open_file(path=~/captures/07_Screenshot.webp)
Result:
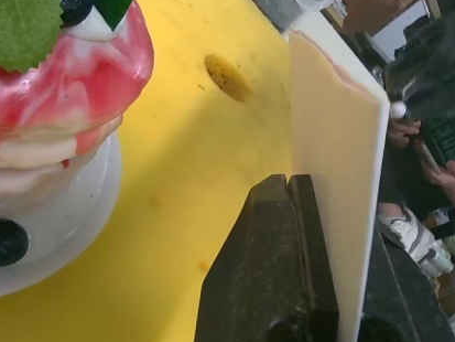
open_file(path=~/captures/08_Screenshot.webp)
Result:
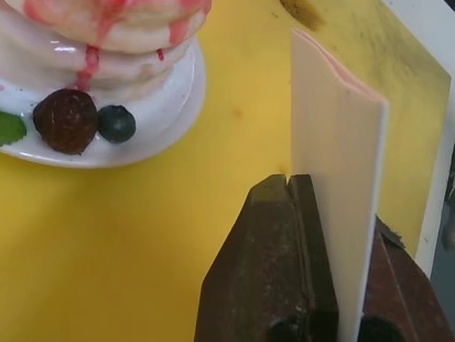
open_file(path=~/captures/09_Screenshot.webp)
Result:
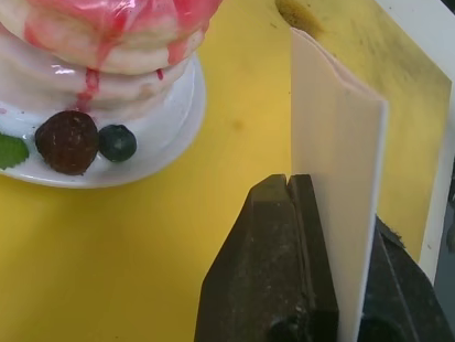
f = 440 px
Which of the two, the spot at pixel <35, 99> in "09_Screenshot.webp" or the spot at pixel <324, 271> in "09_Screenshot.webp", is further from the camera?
The spot at pixel <35, 99> in "09_Screenshot.webp" is deeper.
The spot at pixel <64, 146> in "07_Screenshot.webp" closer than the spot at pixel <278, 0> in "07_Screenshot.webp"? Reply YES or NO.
YES
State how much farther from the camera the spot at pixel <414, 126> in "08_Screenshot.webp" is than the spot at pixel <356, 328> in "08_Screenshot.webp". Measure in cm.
Just about 25.8 cm.
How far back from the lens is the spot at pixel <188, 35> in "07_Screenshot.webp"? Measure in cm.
Estimated at 28.1 cm.
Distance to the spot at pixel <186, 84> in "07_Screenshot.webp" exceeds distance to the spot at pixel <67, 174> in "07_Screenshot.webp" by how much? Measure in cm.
Approximately 11.9 cm.
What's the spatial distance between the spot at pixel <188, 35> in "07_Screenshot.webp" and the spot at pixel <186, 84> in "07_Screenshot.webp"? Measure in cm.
Somewhere around 4.8 cm.
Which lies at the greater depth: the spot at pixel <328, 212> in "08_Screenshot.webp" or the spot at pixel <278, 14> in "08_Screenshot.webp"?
Probably the spot at pixel <278, 14> in "08_Screenshot.webp".
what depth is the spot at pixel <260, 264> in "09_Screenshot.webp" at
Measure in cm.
I'd say 6.2 cm.
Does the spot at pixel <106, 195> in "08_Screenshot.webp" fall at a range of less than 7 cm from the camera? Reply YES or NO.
NO
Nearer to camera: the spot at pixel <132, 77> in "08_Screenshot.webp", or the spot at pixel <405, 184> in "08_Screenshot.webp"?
The spot at pixel <132, 77> in "08_Screenshot.webp".
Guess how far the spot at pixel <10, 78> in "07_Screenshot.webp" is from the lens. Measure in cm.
Around 9.1 cm.
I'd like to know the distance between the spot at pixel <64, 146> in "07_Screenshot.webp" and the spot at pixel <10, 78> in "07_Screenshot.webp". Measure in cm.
It's about 2.7 cm.
